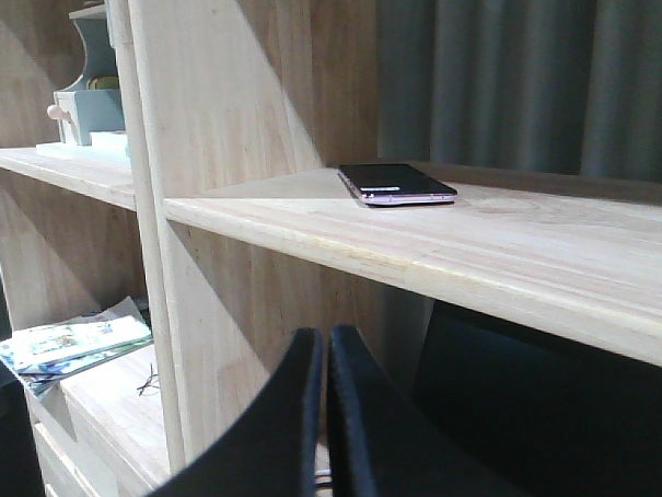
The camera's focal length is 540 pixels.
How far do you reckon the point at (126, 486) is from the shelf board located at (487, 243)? 60.1 centimetres
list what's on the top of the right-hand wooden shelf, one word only Phone
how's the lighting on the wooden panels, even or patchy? Patchy, with diagonal shadows
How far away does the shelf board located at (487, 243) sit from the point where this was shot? 33.0 centimetres
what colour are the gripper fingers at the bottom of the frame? The gripper fingers are dark, close to black.
